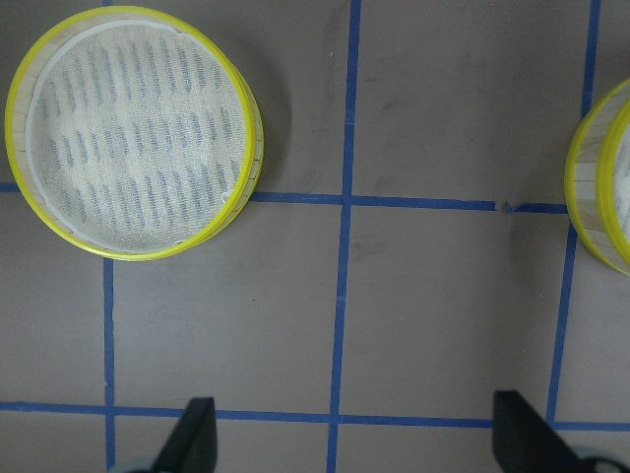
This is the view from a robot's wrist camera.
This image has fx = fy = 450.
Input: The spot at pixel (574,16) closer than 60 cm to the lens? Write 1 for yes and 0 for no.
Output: 1
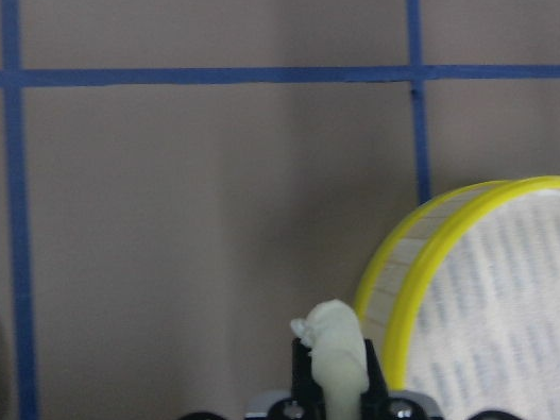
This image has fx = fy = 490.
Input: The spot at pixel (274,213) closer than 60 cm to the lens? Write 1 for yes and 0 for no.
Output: 1
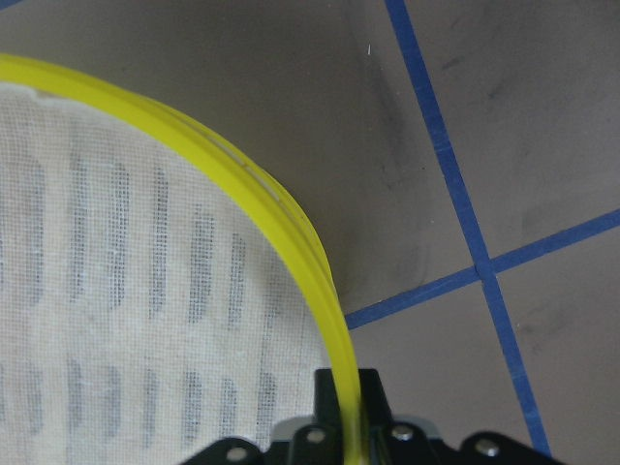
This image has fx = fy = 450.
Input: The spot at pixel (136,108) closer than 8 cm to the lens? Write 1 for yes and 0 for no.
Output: 0
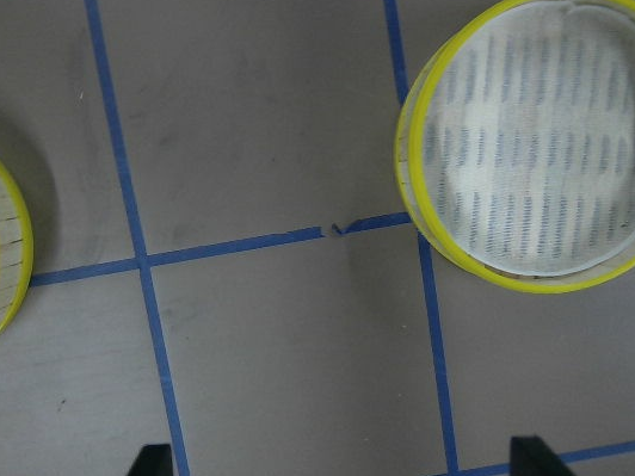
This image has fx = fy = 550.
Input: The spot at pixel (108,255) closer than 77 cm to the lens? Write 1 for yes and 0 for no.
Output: 1
